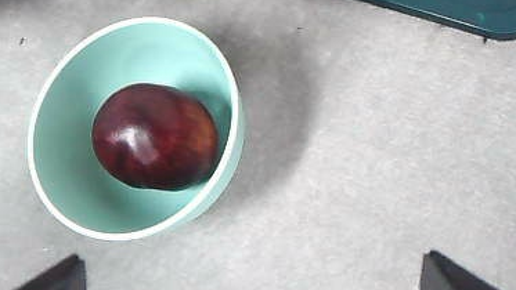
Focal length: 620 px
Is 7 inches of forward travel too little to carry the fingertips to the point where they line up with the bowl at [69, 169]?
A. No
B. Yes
B.
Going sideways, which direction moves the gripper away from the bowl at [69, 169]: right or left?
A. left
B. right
B.
